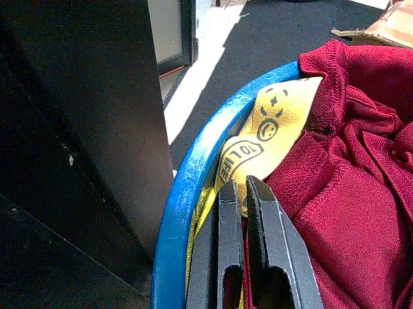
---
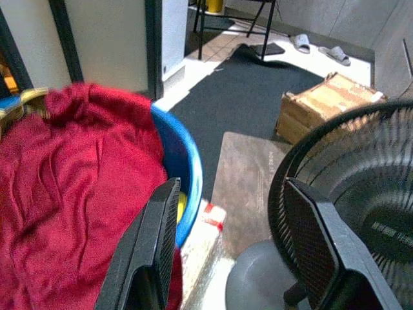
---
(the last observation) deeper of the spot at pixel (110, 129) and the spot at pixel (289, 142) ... the spot at pixel (289, 142)
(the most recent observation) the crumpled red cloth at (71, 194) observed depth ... 28.0 cm
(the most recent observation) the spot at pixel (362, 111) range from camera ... 31.5 cm
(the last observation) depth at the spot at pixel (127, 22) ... 98.2 cm
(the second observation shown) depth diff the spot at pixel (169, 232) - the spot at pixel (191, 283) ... -41.5 cm
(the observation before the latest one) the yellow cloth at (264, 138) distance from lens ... 14.2 cm
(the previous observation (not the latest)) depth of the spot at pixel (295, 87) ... 14.3 cm
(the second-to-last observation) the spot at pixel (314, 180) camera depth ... 14.4 cm
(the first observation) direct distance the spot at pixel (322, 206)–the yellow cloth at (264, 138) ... 4.7 cm
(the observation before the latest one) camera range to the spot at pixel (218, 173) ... 13.6 cm
